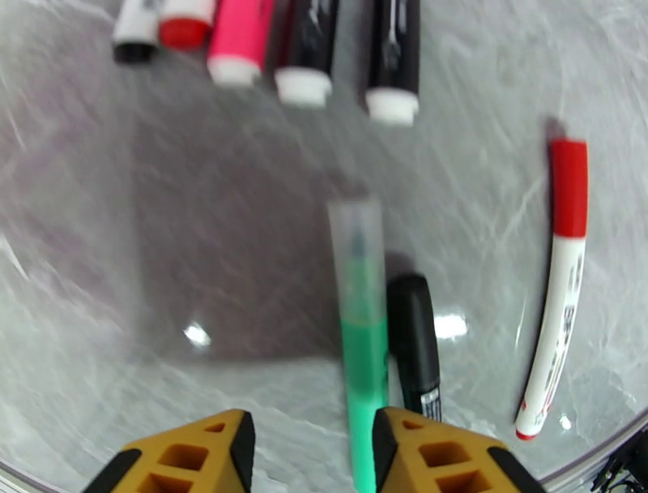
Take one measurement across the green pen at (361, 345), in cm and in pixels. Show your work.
Physical size ~ 1.4 cm
Edges: (342, 347), (387, 343)
Apparent size = sqrt((387 - 342)**2 + (347 - 343)**2) = 45 px
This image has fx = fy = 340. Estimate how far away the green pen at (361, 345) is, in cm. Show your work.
Depth = focal length * physical size / apparent size = 340 * 1.4 / 45 = 10.6 cm
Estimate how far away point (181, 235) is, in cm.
10.1
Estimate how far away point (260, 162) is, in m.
0.10
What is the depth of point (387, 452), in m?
0.07
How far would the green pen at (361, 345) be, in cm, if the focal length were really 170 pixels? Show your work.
Depth = focal length * physical size / apparent size = 170 * 1.4 / 45 = 5.3 cm
